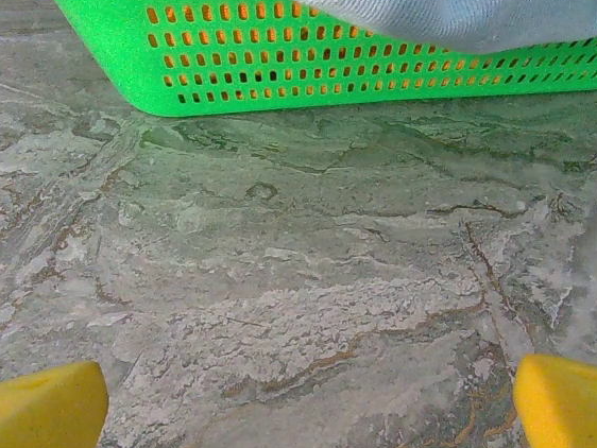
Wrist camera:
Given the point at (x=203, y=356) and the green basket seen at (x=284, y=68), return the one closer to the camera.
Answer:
point at (x=203, y=356)
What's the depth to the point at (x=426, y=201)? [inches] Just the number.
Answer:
7.7
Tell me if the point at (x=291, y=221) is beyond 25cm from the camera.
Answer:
No
